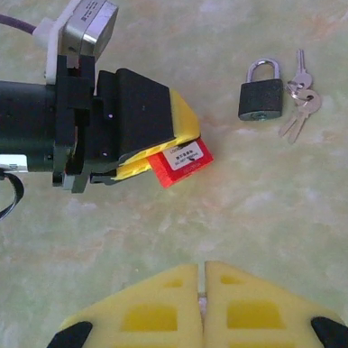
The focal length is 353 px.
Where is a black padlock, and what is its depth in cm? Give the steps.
Location: (261, 97)
Opposite edges: (241, 89), (283, 89)
Size in the image = 283 - 241 = 42 px
True size: about 3.2 cm
Distance = focal length * true size / size in the image = 353 * 3.2 / 42 = 26.9 cm
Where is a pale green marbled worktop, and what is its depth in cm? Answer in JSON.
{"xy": [308, 224], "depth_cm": 21.9}
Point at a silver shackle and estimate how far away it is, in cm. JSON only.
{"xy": [265, 61], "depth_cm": 27.7}
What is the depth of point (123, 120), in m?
0.213
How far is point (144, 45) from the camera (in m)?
0.365
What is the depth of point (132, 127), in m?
0.213
